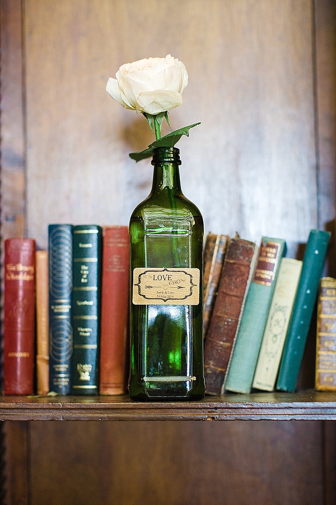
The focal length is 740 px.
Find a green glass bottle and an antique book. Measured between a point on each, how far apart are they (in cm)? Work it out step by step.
Green glass bottle: at (167, 288), depth ≈ 79.2 cm
Antique book: at (86, 307), depth ≈ 87.4 cm
Difference across the image ≈ 9.9 cm
Depth difference = 87.4 - 79.2 = 8.2 cm
Distance = sqrt(difference across the image^2 + depth difference^2) = sqrt(9.9^2 + 8.2^2) = 12.9 cm
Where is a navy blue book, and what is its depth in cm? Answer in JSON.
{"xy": [60, 307], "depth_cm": 87.9}
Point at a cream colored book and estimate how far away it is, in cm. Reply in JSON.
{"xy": [42, 322], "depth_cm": 89.5}
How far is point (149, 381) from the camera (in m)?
0.79
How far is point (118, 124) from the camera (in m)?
1.01
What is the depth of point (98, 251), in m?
0.89
